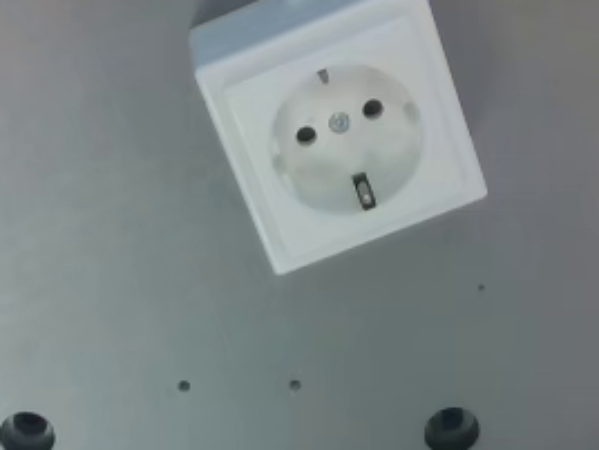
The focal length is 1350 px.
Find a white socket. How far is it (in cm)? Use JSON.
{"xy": [327, 86], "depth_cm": 35.6}
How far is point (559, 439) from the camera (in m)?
0.452
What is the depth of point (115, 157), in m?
0.405
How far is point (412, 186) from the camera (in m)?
0.359
